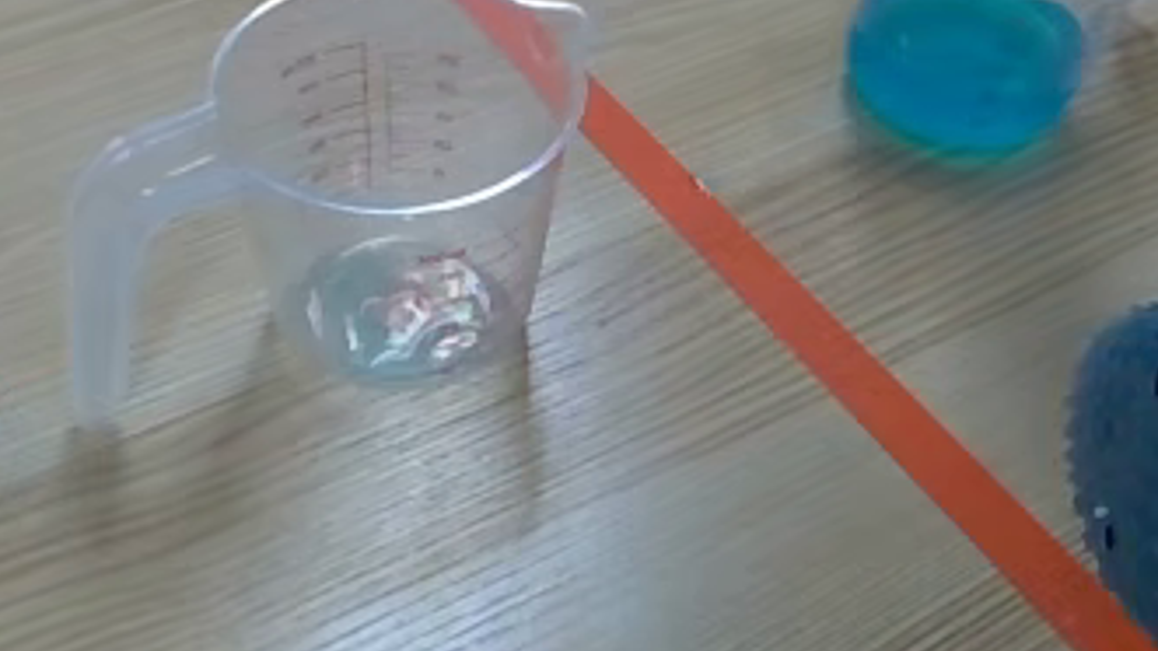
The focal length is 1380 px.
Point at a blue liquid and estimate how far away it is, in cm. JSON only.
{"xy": [963, 57], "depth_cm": 43.2}
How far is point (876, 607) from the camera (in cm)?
34.8
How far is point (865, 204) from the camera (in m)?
0.445
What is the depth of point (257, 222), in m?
0.350
